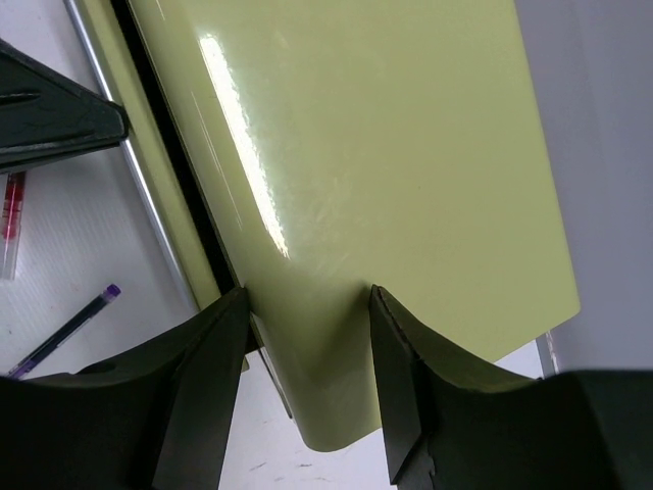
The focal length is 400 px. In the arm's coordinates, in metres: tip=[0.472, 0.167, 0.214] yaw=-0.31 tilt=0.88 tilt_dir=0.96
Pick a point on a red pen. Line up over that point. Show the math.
Red pen: pixel (12, 209)
Going straight down, the gripper lands at: (309, 295)
Offset right in the image ≈ -0.159 m
Offset up in the image ≈ 0.036 m
Image right, in the arm's axes = (cos(yaw), sin(yaw)) = (cos(-0.31), sin(-0.31)) = (0.952, -0.305)
Image up, in the arm's axes = (-sin(yaw), cos(yaw)) = (0.305, 0.952)
Move = offset right · image right + offset up · image up = -0.159 · (0.952, -0.305) + 0.036 · (0.305, 0.952) = (-0.140, 0.083) m
Goal = tip + move = (0.472, 0.167) + (-0.140, 0.083) = (0.332, 0.250) m
Length of the move = √((-0.140)² + 0.083²) = 0.163 m
Lined up before the move (within 0.02 m)? 0.163 ≥ 0.02, so no
